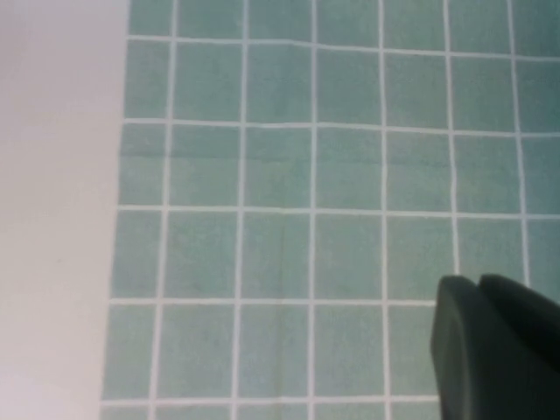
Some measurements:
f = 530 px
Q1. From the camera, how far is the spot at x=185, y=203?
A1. About 28.2 cm.

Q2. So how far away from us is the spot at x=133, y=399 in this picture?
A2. About 26.1 cm.

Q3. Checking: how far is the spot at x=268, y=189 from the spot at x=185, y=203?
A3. About 4.5 cm.

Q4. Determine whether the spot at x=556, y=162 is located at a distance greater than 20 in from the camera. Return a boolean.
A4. False

